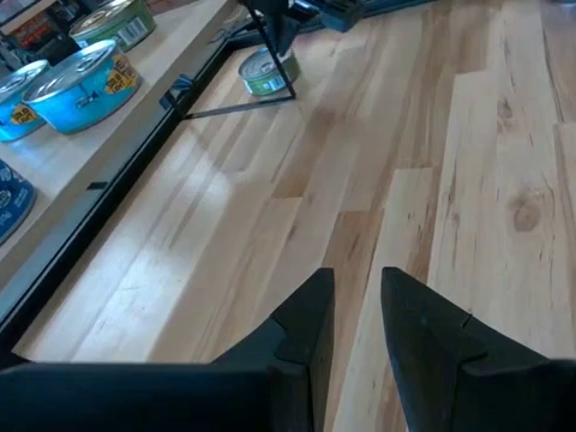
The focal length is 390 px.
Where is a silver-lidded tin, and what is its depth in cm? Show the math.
Position in the image: (88, 85)
Opposite edges: (44, 116), (128, 59)
Size in pixels = sqrt((128 - 44)^2 + (116 - 59)^2) = 102 px
Actual size: about 7.7 cm
Distance from the camera = focal length * actual size / size in pixels = 390 * 7.7 / 102 = 29.4 cm
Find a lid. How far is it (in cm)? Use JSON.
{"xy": [13, 84], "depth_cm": 35.1}
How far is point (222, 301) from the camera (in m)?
0.34
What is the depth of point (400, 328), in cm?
8.6
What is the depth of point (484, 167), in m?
0.33
